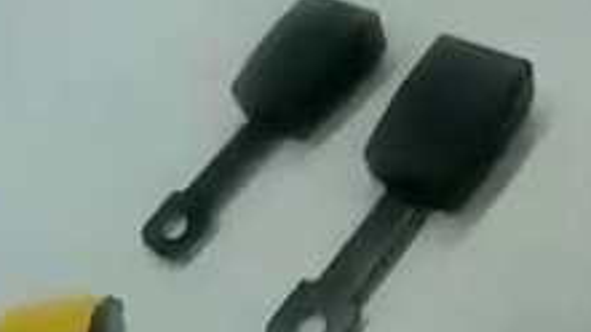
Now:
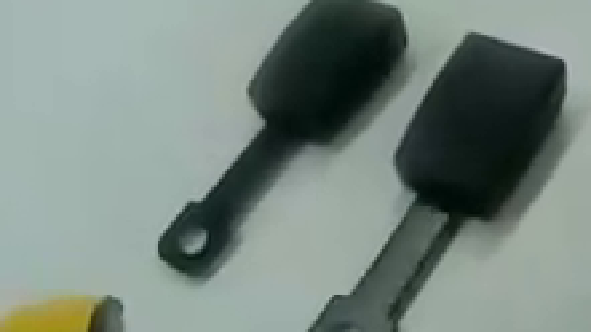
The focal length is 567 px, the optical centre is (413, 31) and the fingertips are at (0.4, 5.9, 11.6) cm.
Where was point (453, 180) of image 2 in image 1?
[419, 175]
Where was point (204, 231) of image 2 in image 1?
[185, 218]
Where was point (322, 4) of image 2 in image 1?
[304, 7]
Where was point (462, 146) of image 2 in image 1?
[429, 143]
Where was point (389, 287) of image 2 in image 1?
[355, 275]
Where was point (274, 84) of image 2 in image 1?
[256, 82]
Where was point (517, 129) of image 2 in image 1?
[484, 127]
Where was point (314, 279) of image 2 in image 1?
[284, 265]
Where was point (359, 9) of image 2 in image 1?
[339, 12]
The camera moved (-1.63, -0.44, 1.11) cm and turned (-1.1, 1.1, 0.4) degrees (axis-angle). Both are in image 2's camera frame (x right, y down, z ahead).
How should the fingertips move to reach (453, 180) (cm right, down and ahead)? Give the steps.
In image 1: (419, 175)
Lens distortion: small
With the camera's turn undone = (419, 175) rotated by (1.1, -1.1, -0.4) degrees = (409, 163)
Shift in x = 409 − 453 = -44 px
Pixels from centre = 409 − 413 = -4 px
Depth = (focal length × move right − pixels from centre × move ahead) / shift = (567 × (-1.63) − (-4) × 1.11) / (-44) = (-924.21 − (-4.44)) / (-44) = -919.77 / (-44) = 20.9 cm
Right of the camera = (x − centre x) × depth / focal length = (453 − 413) × 20.9 / 567 = 1.5 cm
Down from the camera = (y − centre y) × depth / focal length = (180 − 31) × 20.9 / 567 = 5.5 cm
From the fingertips = (right, down, depth) − fingertips = (1.5, 5.5, 20.9) − (0.4, 5.9, 11.6) = (1.1, -0.4, 9.3) cm
Between the fingers? no
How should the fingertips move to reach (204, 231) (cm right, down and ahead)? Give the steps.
In image 1: (185, 218)
Lens distortion: too large to triangulate
Depth ≈ 21.1 cm
Right of the camera ≈ -8.6 cm
Down from the camera ≈ 8.2 cm
From the fingertips = (right, down, depth) − fingertips = (-8.6, 8.2, 21.1) − (0.4, 5.9, 11.6) = (-9.0, 2.3, 9.5) cm
Between the fingers? no
